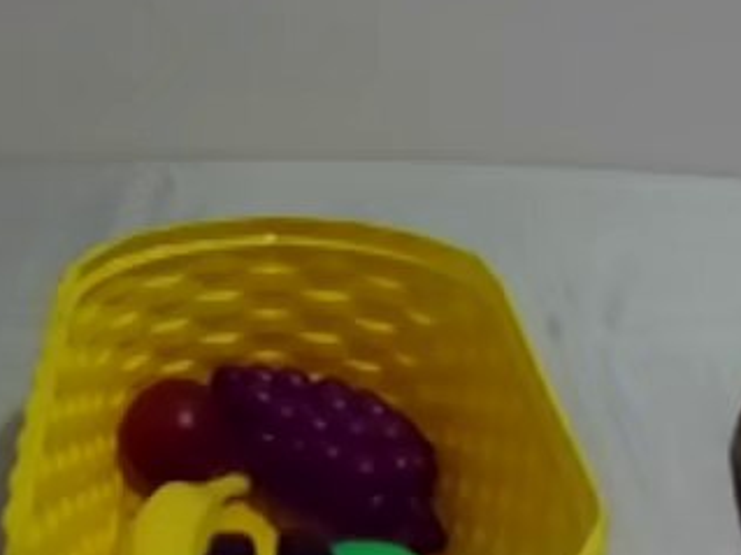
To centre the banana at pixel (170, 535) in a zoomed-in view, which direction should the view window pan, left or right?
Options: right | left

left

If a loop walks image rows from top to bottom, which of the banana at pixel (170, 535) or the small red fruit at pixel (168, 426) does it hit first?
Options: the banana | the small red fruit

the small red fruit

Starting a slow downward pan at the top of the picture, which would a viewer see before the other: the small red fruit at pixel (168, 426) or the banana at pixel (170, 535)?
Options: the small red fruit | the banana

the small red fruit

